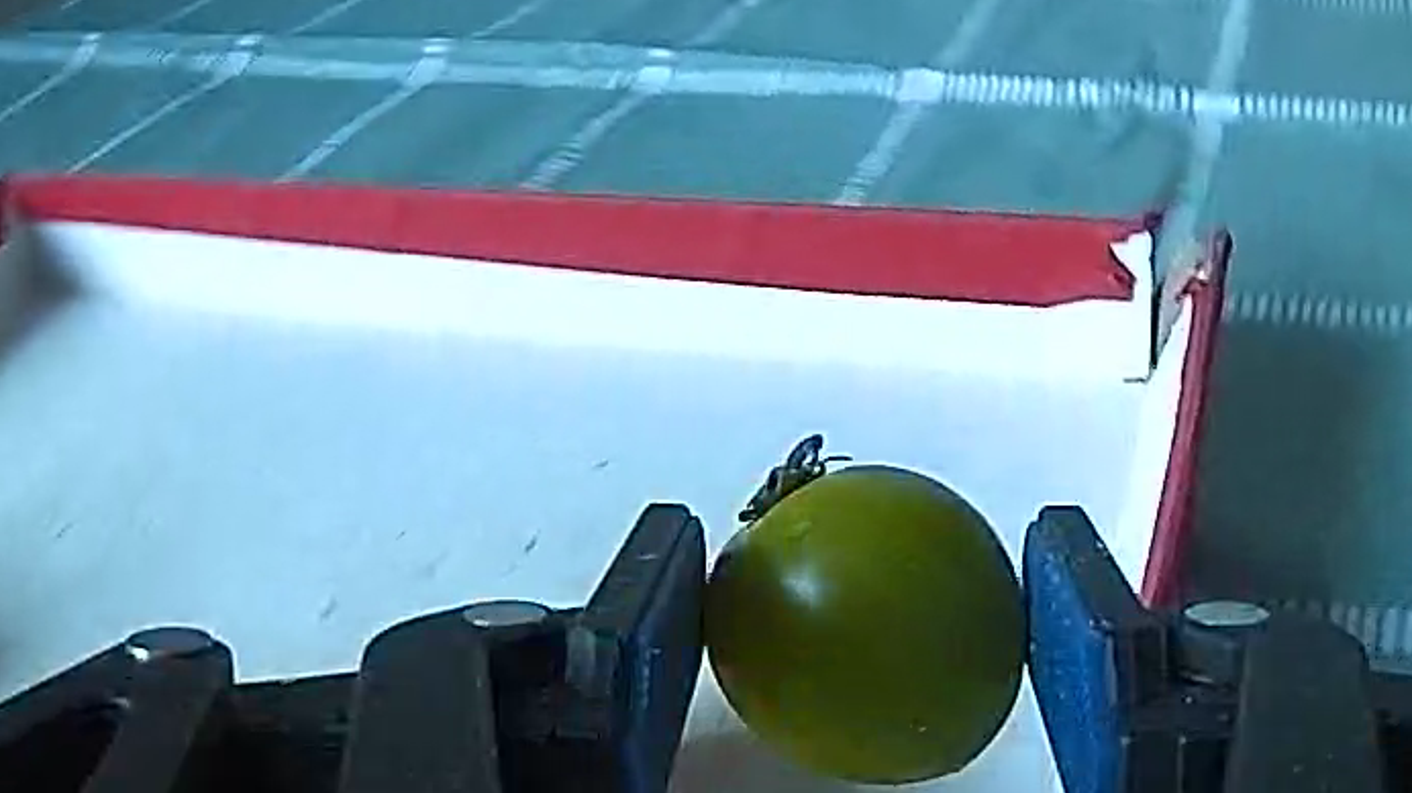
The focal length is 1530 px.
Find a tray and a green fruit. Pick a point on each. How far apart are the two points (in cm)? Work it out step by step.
Tray: at (282, 416), depth ≈ 32.5 cm
Green fruit: at (860, 608), depth ≈ 12.7 cm
Difference across the image ≈ 13.1 cm
Depth difference = 32.5 − 12.7 = 19.8 cm
Distance = √(difference across the image² + depth difference²) = √(13.1² + 19.8²) = 23.7 cm
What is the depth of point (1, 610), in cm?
26.8
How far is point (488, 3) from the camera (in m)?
0.601
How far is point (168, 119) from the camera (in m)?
0.514
